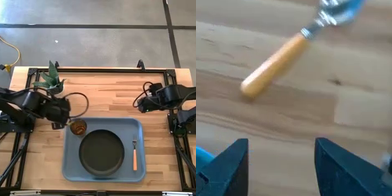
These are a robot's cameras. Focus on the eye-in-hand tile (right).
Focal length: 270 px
Operator: Now find how far the spoon at (308, 32) is from pixel (325, 169). Give it in cm.
Robot: about 26.2 cm
Operator: How far off is the spoon at (308, 32) from whoever took this picture (cm)?
Robot: about 33.5 cm
Operator: Distance from pixel (267, 110) to pixel (364, 51) (cm)?
Robot: about 14.0 cm
Operator: Does the gap between the lens and pixel (325, 169) exceed 4.2 cm?
Robot: yes
Operator: Tell me the distance from the viewpoint to pixel (336, 156). Give it in cm.
Robot: about 8.9 cm
Operator: Report the point-to-point distance between pixel (225, 17) and pixel (336, 156). Give it in cm.
Robot: about 27.8 cm
Operator: For this image, determine the depth of pixel (364, 51). Give it in cm.
Robot: about 34.7 cm
Operator: Does pixel (238, 193) lie farther from the camera than pixel (267, 110)?
Robot: no
